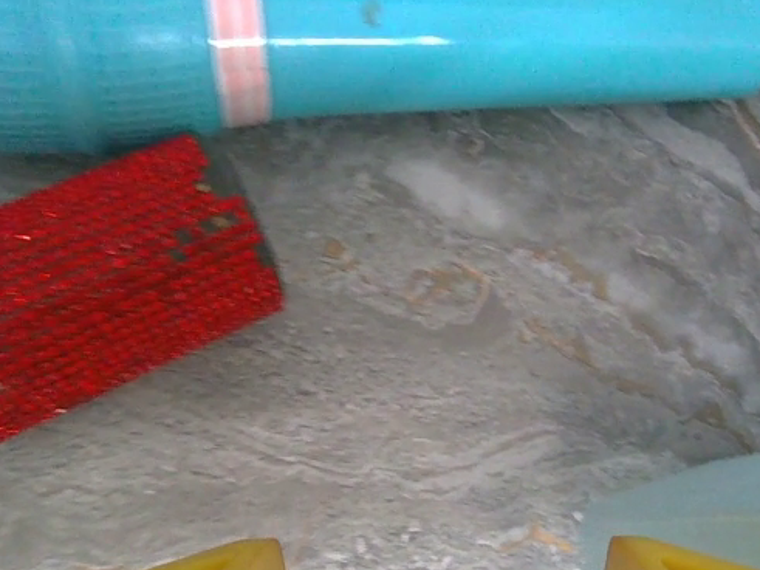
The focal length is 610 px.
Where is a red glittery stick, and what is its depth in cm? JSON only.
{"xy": [75, 287], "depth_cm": 10.0}
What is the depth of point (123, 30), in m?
0.100
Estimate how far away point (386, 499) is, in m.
0.150
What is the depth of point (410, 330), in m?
0.153
